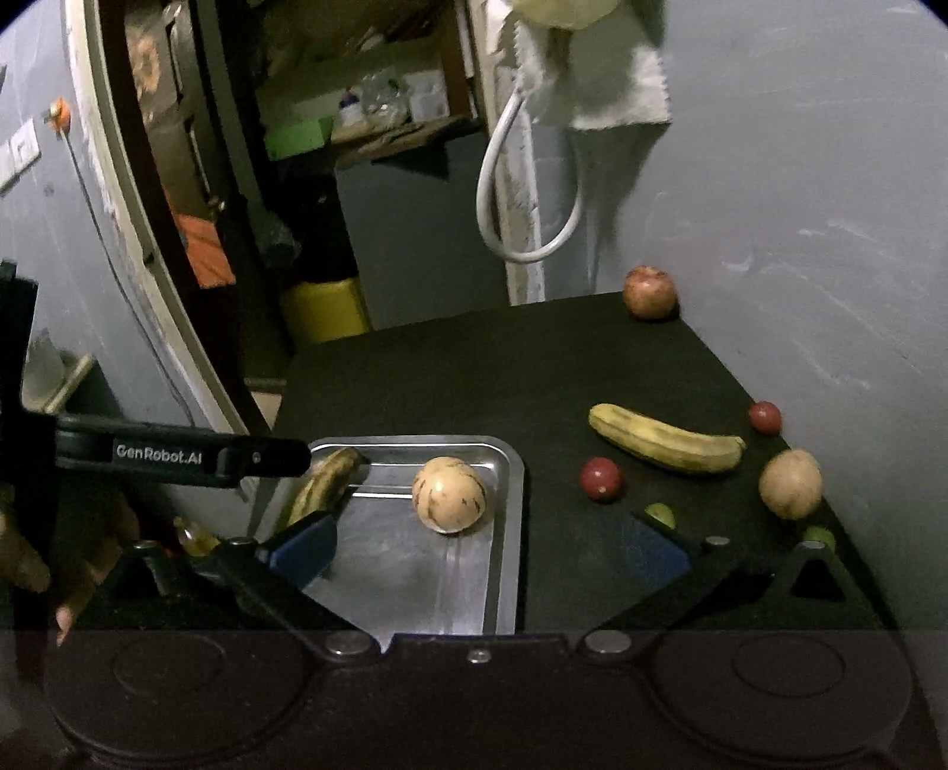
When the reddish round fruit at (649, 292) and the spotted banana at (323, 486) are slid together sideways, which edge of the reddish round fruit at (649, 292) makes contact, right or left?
left
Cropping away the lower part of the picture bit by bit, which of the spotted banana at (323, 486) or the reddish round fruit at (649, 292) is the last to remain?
the reddish round fruit
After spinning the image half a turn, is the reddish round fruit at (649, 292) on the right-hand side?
no
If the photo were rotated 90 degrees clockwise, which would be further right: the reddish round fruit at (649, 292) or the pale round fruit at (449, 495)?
the reddish round fruit
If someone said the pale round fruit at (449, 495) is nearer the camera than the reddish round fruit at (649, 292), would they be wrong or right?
right
